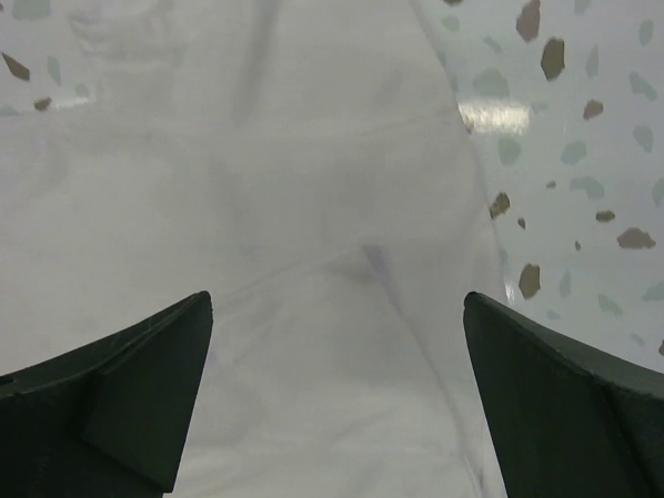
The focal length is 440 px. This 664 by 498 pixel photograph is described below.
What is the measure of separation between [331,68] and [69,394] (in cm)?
20.1

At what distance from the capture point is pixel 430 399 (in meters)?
0.263

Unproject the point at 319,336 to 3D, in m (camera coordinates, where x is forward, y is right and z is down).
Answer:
(0.258, -0.007, 0.052)

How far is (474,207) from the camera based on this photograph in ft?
0.785

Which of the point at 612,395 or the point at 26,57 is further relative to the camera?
the point at 26,57

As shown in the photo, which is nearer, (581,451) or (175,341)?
(581,451)

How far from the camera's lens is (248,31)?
22.8cm

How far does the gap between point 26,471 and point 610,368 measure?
3.93 inches

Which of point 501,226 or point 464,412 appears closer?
point 501,226

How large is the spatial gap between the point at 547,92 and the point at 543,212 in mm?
63

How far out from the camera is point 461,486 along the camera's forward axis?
0.897 feet

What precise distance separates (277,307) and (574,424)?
19.3 cm

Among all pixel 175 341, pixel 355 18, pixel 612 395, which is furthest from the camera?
pixel 355 18

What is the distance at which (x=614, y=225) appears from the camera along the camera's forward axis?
0.237 metres

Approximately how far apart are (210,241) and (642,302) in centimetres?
25.0

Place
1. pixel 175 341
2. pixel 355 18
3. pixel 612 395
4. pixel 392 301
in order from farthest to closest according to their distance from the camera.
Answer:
pixel 392 301, pixel 355 18, pixel 175 341, pixel 612 395

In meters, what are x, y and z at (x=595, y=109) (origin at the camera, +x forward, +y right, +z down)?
(0.226, 0.139, -0.074)

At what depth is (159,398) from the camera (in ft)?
0.352

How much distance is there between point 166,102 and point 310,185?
90mm

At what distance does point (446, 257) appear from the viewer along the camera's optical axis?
0.805 feet

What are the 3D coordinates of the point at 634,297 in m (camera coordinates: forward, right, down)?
(0.244, 0.173, 0.028)

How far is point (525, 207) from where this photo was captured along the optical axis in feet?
0.780

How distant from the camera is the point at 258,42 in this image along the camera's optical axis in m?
0.228
